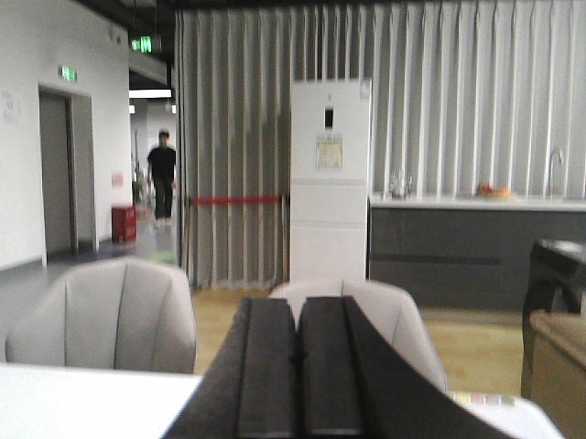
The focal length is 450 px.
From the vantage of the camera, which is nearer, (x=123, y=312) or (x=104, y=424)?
(x=104, y=424)

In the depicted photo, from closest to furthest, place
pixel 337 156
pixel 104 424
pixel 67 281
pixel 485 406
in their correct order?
pixel 104 424
pixel 485 406
pixel 67 281
pixel 337 156

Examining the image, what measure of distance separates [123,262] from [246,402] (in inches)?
53.01

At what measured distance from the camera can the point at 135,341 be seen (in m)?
1.249

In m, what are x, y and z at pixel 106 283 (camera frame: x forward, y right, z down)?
(1.296, -0.524, 0.212)

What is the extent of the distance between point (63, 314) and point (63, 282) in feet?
0.287

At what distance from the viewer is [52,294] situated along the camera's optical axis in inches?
48.78

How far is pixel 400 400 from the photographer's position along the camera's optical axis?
7.8 centimetres

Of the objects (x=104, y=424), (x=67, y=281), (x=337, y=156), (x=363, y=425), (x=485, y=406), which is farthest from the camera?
(x=337, y=156)

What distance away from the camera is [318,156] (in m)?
3.262

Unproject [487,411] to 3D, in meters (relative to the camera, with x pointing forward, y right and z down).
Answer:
(0.825, 0.358, 0.367)

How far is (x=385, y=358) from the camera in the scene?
8.9 cm

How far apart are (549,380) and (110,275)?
1.392 meters

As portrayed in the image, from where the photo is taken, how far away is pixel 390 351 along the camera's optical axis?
91mm

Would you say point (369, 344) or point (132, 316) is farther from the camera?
point (132, 316)

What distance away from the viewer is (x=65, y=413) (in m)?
0.811

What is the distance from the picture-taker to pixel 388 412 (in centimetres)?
7.6

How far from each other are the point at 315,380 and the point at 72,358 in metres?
1.337

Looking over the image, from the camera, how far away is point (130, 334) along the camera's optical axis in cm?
126.0

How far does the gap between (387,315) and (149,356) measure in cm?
64.6

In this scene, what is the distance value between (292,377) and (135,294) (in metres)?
1.295

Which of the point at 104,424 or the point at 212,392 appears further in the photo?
the point at 104,424

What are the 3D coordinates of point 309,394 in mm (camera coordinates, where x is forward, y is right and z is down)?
(83, 4, 34)
